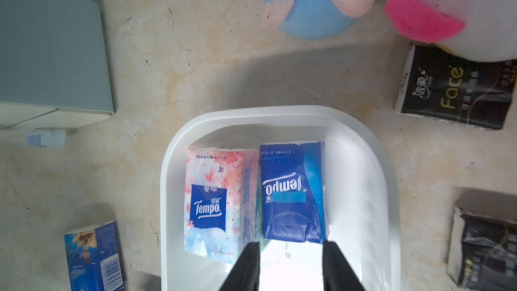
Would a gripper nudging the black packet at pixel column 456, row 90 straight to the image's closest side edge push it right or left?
right

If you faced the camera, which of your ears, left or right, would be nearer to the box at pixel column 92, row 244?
right

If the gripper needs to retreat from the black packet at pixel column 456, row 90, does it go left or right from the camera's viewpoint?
left

